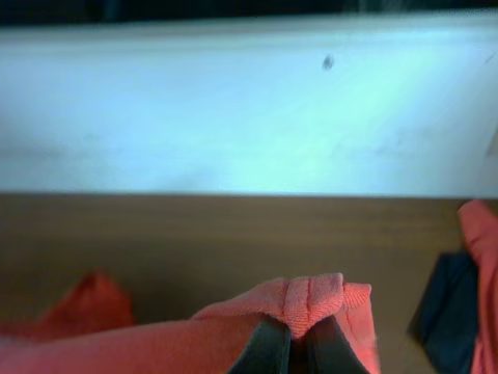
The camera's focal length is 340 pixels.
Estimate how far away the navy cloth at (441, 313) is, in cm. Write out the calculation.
True span ≈ 9.9 cm
Edges: (416, 313), (477, 313)
Span in pixels = 477 - 416 = 61 px
Distance from the camera = focal length × true span / span in pixels = 340 × 9.9 / 61 = 55.2 cm
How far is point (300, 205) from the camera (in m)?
0.813
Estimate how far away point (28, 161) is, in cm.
81.4
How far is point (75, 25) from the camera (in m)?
0.631
